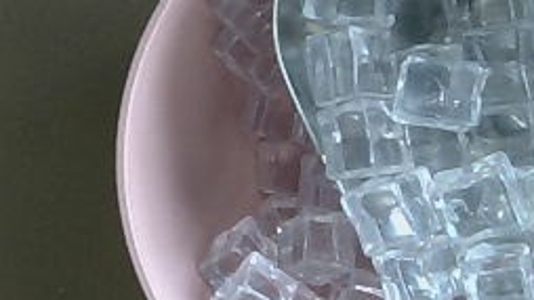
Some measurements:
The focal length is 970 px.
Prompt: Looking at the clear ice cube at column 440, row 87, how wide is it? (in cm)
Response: I'd say 2.6 cm.

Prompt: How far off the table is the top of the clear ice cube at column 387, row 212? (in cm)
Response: It reaches 8.9 cm.

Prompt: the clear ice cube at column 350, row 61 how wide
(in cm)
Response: Around 2.7 cm across.

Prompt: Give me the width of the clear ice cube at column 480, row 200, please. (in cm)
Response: About 2.6 cm, judging by the image.

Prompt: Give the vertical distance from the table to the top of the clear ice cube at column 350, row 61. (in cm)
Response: Its top is 8.8 cm up.

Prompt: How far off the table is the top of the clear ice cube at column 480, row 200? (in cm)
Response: It reaches 9.1 cm.

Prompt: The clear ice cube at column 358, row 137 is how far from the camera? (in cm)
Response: Estimated at 31.0 cm.

